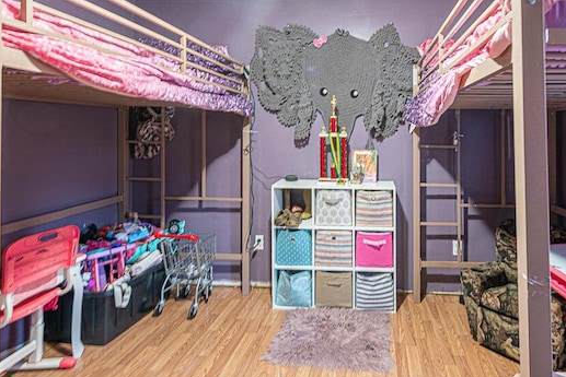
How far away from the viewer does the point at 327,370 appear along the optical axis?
2.36 metres

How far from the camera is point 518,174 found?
1.12m

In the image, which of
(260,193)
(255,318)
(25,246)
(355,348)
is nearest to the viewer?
(25,246)

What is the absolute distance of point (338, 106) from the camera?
11.7ft

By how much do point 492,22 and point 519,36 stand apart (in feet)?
1.38

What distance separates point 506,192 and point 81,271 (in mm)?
3266

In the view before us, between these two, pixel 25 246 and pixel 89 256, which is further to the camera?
pixel 89 256

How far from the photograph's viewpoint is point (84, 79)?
5.34ft

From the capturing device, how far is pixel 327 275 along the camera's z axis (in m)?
3.25

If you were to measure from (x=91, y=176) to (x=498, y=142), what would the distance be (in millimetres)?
3310

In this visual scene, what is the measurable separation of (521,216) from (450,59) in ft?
4.68

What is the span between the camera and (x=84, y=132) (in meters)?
3.19

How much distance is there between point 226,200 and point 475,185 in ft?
6.97

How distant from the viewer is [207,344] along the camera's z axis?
2.68 metres

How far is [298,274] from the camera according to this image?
10.8ft

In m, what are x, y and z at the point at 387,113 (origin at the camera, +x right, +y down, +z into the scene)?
(0.87, -0.63, 3.51)

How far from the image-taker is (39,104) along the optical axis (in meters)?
2.70

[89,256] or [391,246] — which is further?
[391,246]

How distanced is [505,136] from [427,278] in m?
1.34

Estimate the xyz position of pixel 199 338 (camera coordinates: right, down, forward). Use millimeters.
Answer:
(-547, 985, 2766)

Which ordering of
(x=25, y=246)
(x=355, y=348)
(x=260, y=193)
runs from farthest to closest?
1. (x=260, y=193)
2. (x=355, y=348)
3. (x=25, y=246)

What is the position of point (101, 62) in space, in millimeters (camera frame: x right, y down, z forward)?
(-755, -523, 1720)

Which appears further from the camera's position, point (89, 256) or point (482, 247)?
point (482, 247)
